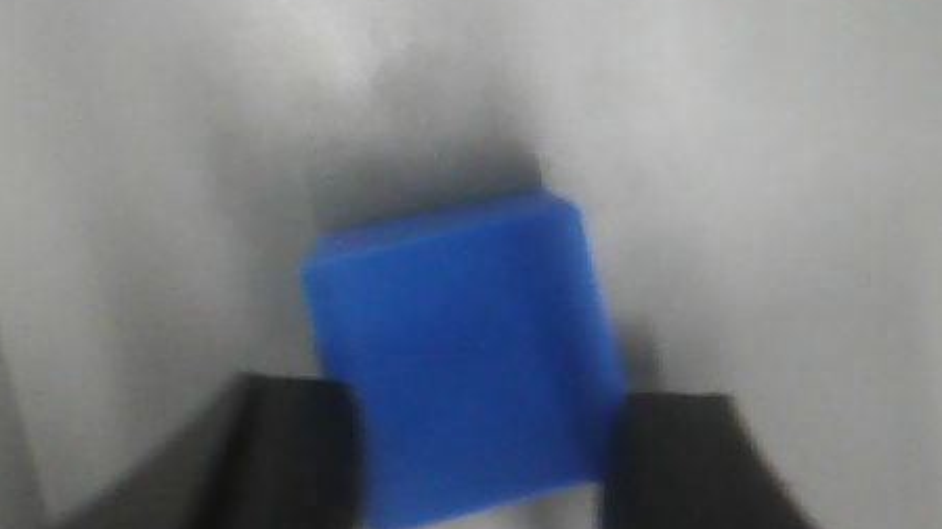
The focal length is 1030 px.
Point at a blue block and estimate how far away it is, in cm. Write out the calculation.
Position in the image: (458, 318)
Endpoints: (351, 387), (605, 320)
Apparent size = √((605 − 351)² + (387 − 320)²) = 263 px
Actual size ≈ 3.1 cm
Distance from the camera = focal length × actual size / apparent size = 1030 × 3.1 / 263 = 12.1 cm
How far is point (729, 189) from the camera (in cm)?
16.8
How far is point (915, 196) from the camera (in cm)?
17.2
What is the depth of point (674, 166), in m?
0.166
